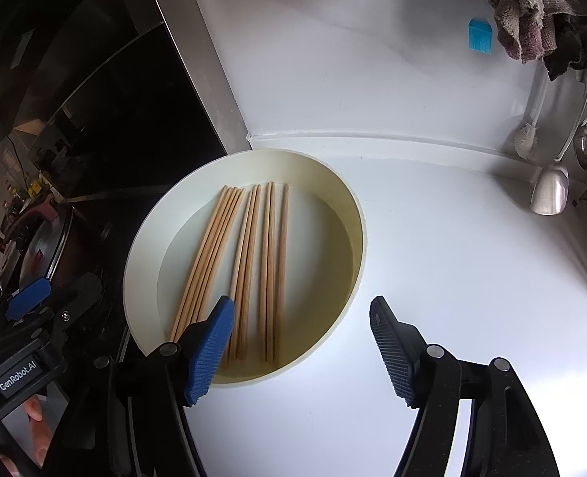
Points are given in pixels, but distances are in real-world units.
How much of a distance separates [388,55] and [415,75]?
4.5 cm

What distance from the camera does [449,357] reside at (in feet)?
0.21

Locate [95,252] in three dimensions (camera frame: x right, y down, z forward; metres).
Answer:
(-0.314, 0.019, 0.295)

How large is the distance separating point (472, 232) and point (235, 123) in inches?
15.49

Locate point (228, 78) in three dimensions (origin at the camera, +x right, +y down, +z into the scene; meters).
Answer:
(-0.104, -0.250, 0.315)

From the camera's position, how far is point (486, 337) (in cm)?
19.9

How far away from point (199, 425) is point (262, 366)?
0.12 m

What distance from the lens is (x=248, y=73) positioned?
0.996 ft

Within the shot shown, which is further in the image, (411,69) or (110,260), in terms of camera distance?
(110,260)

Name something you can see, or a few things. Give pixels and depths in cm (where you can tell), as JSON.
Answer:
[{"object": "metal spatula", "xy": [550, 192]}, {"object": "shallow cream bowl", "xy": [141, 252], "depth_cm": 28.5}]

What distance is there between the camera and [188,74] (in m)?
0.24

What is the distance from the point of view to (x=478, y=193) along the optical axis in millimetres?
297

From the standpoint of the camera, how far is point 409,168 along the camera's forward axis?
0.35m

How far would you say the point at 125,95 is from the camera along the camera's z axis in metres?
0.26

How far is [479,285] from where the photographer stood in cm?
23.3

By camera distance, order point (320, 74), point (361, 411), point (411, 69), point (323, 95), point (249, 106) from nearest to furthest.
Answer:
point (361, 411)
point (411, 69)
point (320, 74)
point (323, 95)
point (249, 106)

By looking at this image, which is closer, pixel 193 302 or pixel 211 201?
pixel 193 302

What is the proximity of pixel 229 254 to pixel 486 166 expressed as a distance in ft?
1.40
